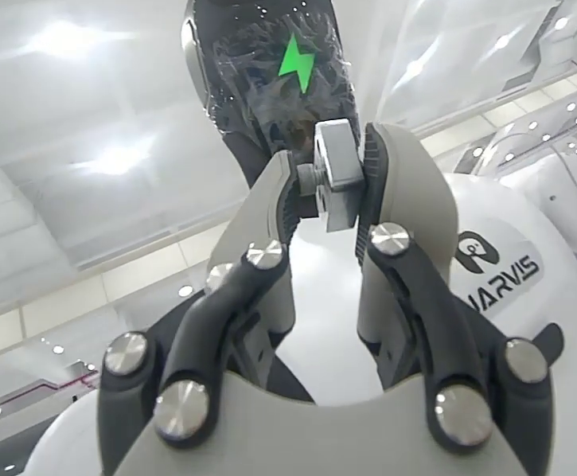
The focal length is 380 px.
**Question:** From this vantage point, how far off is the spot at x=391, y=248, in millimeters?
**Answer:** The spot at x=391, y=248 sits about 87 mm away.

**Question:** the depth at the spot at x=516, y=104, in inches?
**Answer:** The camera is 219.2 in from the spot at x=516, y=104.

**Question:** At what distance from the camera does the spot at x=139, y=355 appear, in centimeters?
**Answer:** 7.8 cm, roughly.

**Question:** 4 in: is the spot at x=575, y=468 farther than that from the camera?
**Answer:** yes

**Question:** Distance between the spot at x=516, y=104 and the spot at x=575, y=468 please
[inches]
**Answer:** It's about 266.4 in.

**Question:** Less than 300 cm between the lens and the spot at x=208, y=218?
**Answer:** no

